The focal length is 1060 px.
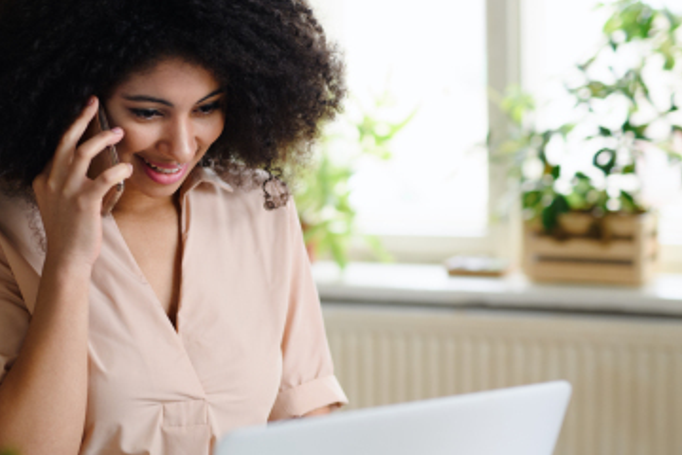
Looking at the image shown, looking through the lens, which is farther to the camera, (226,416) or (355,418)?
(226,416)

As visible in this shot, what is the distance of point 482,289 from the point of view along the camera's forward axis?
8.22 ft

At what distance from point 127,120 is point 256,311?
1.04 feet

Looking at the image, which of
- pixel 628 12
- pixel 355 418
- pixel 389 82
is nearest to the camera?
pixel 355 418

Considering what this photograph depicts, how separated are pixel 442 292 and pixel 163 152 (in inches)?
52.4

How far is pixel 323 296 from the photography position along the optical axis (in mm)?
2697

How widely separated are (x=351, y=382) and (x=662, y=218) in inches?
34.0

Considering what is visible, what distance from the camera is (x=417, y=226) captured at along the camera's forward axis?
2912 millimetres

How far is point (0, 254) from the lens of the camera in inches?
50.6

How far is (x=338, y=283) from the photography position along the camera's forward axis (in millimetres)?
2637

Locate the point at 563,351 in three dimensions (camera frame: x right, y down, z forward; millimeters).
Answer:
(496, 278, 2410)

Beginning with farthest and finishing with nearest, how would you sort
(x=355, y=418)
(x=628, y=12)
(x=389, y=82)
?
(x=389, y=82) → (x=628, y=12) → (x=355, y=418)

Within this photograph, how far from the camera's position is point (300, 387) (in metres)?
1.46

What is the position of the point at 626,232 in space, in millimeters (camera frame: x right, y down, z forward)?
(641, 11, 2441)

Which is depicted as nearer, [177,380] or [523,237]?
[177,380]

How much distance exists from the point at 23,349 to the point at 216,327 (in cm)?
26

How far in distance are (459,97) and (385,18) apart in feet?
0.98

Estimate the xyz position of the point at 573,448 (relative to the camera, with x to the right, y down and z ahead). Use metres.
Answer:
(0.52, 0.50, 2.42)

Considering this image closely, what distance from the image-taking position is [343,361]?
8.51 feet

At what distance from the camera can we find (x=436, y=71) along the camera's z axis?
2853mm

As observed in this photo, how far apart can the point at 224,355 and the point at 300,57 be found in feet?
1.35

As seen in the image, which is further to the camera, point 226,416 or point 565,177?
point 565,177

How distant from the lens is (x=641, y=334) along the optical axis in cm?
234
